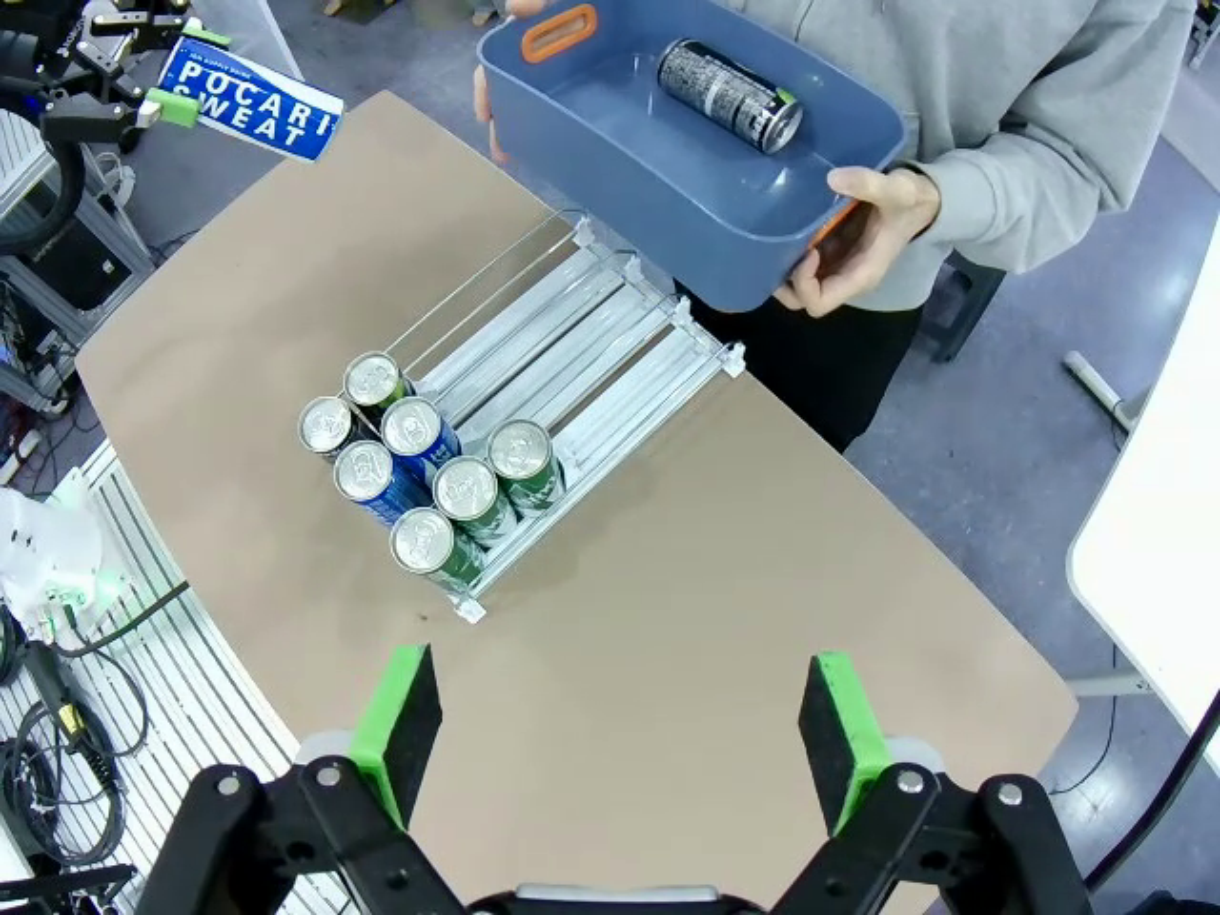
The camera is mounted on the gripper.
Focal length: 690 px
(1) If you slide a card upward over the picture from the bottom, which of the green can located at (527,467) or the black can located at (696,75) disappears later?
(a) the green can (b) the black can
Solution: b
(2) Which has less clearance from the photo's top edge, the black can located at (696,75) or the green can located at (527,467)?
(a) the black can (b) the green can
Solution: a
